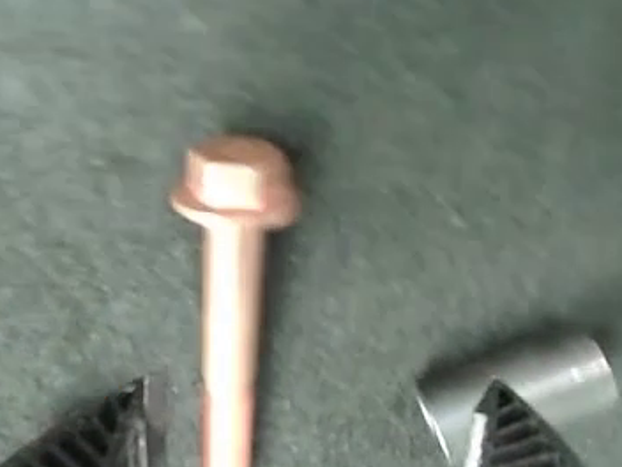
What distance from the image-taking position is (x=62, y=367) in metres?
0.146

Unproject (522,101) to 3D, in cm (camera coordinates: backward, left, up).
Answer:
(-14.5, -3.7, 2.3)

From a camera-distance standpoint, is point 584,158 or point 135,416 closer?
point 135,416

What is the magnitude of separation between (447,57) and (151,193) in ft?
0.182

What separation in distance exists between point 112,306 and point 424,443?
76 millimetres

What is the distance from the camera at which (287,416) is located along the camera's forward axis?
0.537 ft

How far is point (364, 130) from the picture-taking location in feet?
0.461

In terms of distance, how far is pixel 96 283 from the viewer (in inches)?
5.55

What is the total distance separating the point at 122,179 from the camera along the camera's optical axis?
13.4 cm

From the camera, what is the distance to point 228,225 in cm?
13.8

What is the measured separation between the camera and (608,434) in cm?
18.5

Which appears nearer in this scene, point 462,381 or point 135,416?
point 135,416

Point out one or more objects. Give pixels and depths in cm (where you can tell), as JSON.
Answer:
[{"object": "grey sleeve", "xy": [520, 386]}, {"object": "copper bolt", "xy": [234, 324], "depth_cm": 14.5}]

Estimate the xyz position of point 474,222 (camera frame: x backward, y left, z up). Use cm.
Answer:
(-15.4, -3.1, 0.2)

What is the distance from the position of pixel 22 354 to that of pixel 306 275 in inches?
2.17

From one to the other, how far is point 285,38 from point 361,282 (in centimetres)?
4.9

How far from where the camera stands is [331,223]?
0.482 feet
